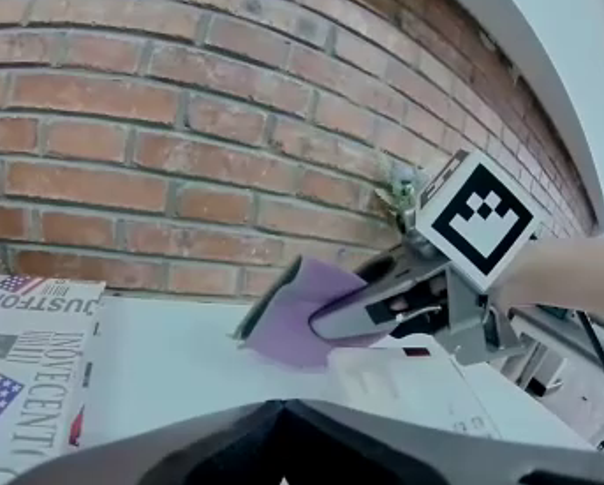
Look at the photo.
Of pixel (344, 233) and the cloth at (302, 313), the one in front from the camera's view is the cloth at (302, 313).
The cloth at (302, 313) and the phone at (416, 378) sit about 5.2 inches from each other.
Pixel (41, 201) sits 10.2 inches from the camera.
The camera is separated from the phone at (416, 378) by 9.1 inches.
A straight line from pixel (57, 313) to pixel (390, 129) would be 22.2 inches long.
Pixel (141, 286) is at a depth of 13.8 inches.
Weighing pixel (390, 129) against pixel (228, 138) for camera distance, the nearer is pixel (228, 138).
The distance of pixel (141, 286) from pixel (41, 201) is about 7.3 inches.
